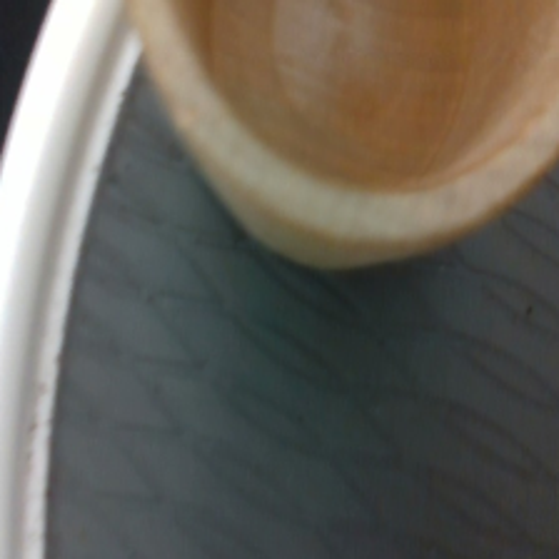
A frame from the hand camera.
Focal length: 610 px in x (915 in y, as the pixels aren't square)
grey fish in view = No
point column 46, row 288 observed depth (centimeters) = 13
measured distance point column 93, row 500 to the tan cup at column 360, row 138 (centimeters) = 8
